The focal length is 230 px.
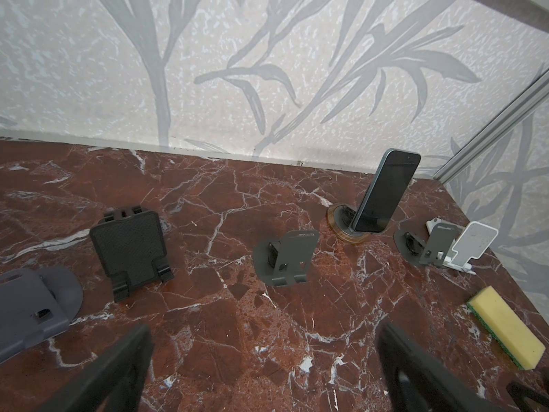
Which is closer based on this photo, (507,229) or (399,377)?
(399,377)

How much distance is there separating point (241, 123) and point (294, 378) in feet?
1.406

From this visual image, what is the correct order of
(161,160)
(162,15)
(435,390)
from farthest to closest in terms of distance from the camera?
(161,160), (162,15), (435,390)

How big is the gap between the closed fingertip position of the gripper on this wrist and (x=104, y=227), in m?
0.232

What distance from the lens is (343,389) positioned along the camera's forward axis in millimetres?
313

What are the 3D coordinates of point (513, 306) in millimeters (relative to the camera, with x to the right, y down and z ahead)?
(499, 197, 505)

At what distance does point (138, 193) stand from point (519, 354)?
0.701 m

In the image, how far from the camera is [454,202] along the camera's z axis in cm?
67.9

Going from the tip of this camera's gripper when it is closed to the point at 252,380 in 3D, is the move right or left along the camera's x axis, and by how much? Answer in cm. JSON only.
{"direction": "left", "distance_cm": 2.4}

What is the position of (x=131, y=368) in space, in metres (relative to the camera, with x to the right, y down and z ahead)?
(-0.051, 0.054, 0.080)

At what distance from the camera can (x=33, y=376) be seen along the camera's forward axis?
0.750 feet

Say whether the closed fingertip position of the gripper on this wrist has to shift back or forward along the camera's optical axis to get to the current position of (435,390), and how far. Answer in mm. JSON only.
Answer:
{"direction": "back", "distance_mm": 29}

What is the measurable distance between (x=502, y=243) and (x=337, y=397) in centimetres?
61.8

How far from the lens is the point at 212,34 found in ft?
1.187

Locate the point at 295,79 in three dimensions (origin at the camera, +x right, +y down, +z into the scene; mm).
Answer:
(39, -227, 445)

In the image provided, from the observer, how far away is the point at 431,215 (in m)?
0.603

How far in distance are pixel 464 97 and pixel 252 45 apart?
0.515 metres

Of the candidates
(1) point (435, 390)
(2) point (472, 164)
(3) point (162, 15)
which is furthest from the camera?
(2) point (472, 164)

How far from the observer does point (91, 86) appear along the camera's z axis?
377 mm

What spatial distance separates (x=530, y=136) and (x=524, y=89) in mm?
105

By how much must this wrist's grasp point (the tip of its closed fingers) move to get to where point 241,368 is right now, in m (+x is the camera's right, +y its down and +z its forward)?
(-0.038, 0.141, 0.196)

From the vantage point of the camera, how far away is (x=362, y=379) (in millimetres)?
329

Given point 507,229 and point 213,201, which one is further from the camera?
point 507,229

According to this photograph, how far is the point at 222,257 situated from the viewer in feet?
1.200

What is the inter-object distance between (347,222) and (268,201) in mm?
166

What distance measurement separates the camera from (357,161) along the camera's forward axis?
652 mm

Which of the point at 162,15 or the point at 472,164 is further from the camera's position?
the point at 472,164
